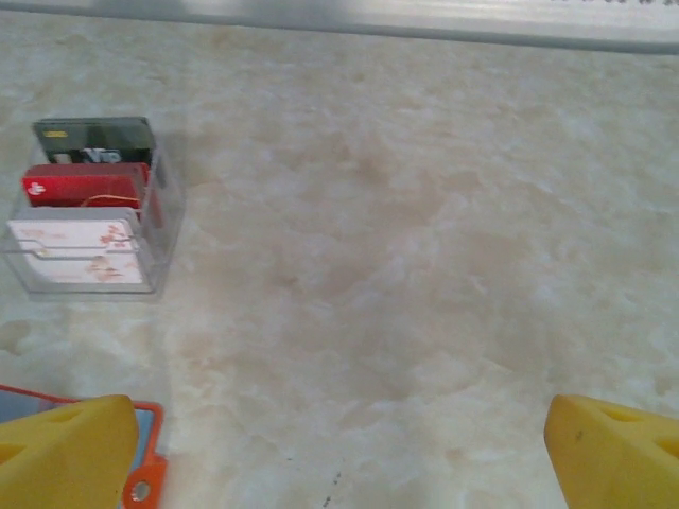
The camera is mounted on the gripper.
How far do the arm's fingertips sit from the red credit card seen at (x=102, y=185) (cm)? 28.9
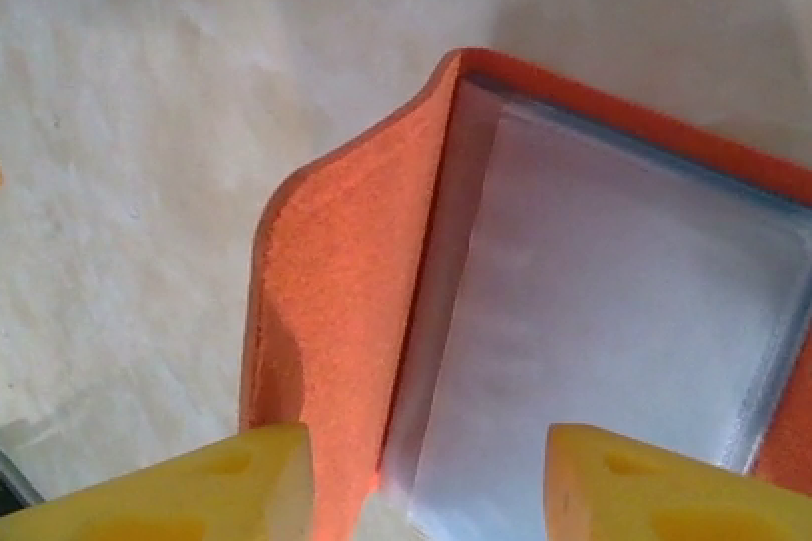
How far do the arm's fingertips sit from the orange cover seen at (x=342, y=228) (cm)? 3.7
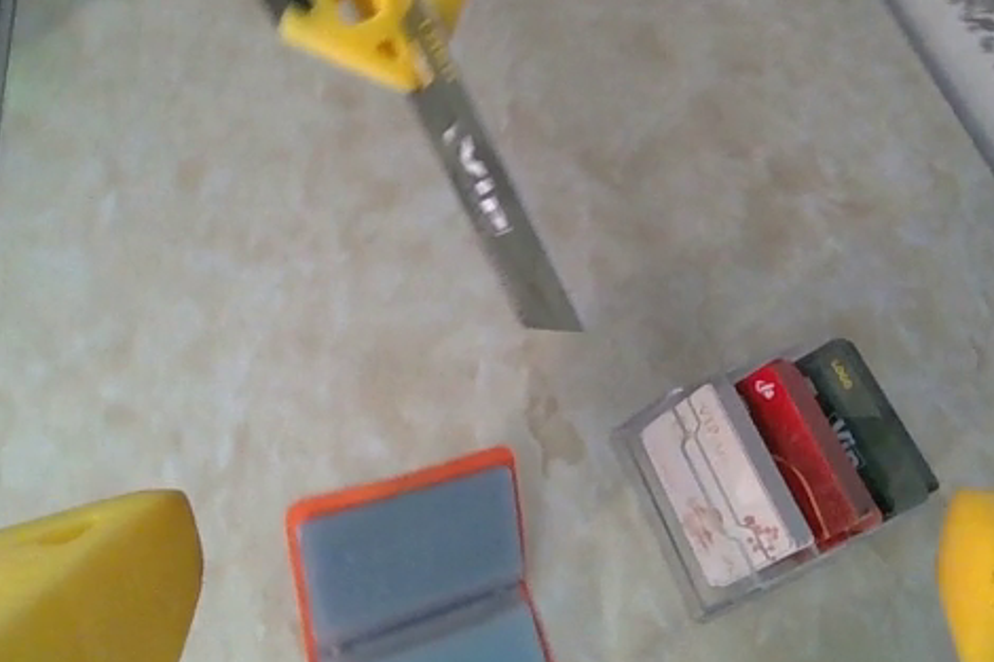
How far do the arm's fingertips sit from the red credit card seen at (x=813, y=464) (cm)? 34.9
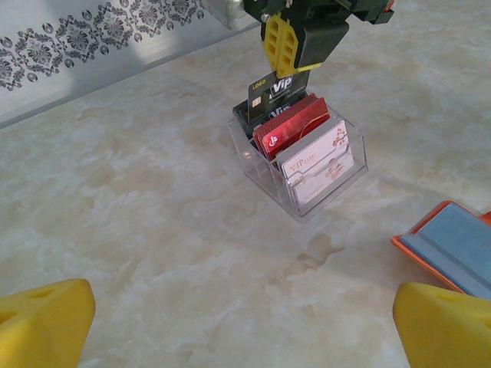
How far do the arm's fingertips sit from the black card seen at (x=271, y=95) (cm)? 24.9
